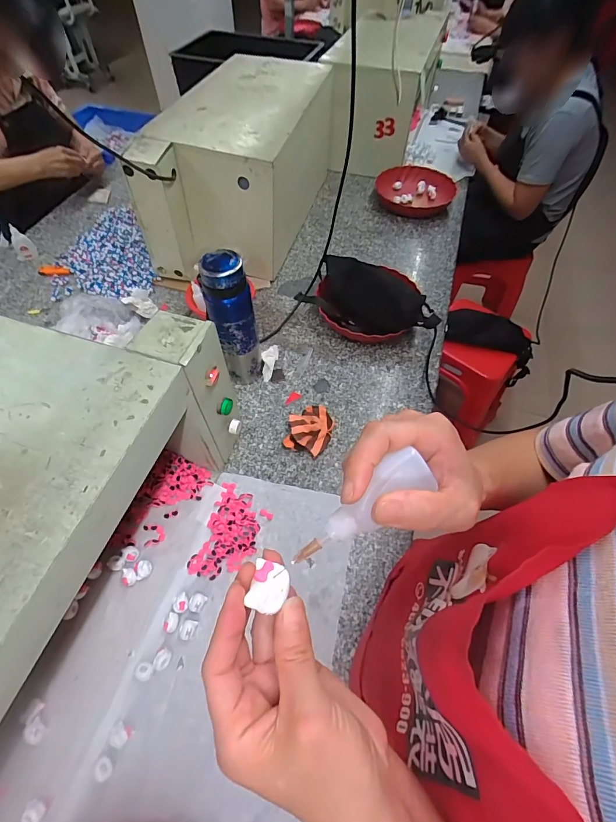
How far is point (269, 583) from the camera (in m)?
0.202
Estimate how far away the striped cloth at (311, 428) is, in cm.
72.5
